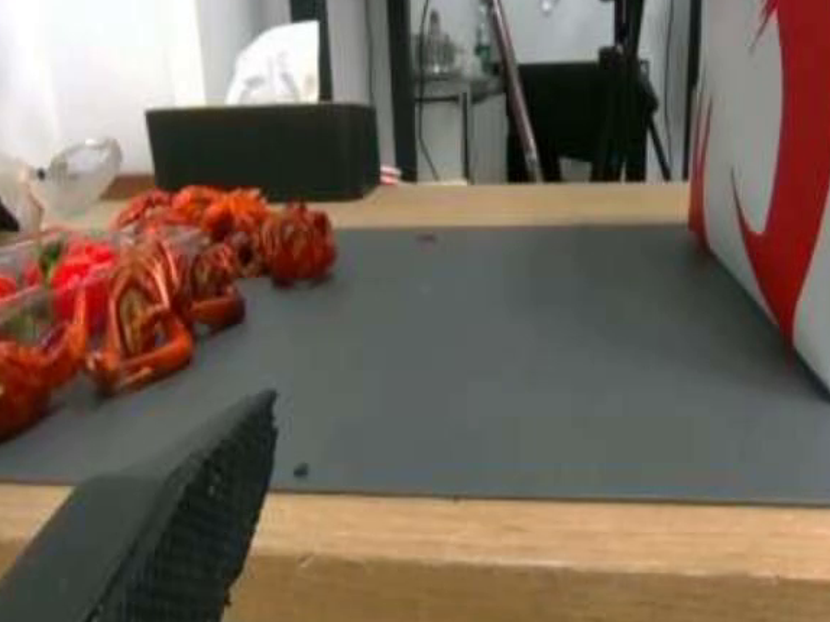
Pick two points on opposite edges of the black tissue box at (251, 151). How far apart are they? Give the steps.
Physical size ~ 23.9 cm
Edge pixels: (152, 151), (378, 151)
Size in pixels = 378 - 152 = 226 px
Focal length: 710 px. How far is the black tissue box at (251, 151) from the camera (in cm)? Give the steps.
Depth = focal length * physical size / size in pixels = 710 * 23.9 / 226 = 75.1 cm
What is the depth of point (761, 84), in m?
0.33
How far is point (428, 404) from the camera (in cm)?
29.4
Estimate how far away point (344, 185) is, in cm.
76.5
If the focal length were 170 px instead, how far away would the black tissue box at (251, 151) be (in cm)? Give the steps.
Depth = focal length * physical size / size in pixels = 170 * 23.9 / 226 = 18.0 cm
